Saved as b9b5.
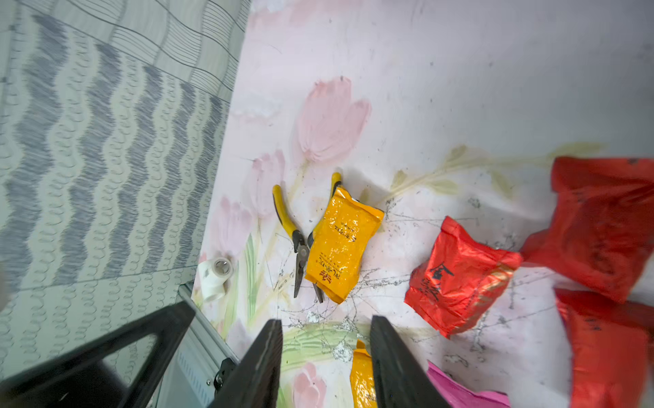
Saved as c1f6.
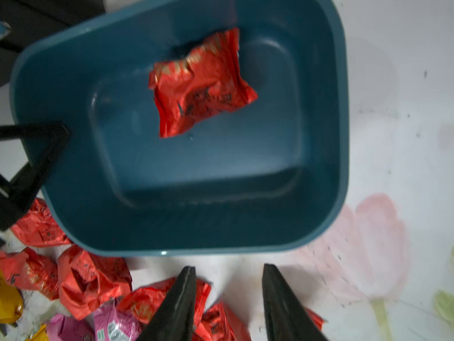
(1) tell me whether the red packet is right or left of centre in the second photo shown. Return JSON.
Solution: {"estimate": "left"}
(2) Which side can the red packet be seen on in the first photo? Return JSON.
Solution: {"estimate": "right"}
